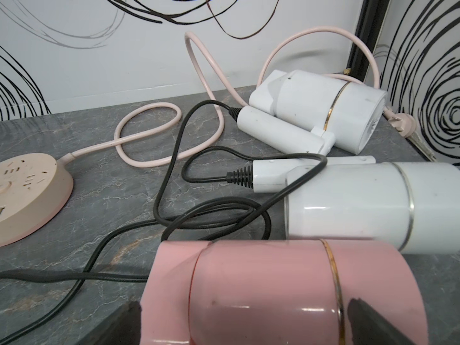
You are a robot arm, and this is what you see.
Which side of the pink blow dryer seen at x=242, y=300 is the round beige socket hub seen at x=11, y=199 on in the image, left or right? Left.
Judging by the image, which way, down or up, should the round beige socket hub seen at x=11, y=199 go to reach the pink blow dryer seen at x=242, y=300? Down.
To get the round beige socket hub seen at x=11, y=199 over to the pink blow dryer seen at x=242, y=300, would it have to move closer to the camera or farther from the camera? Closer.
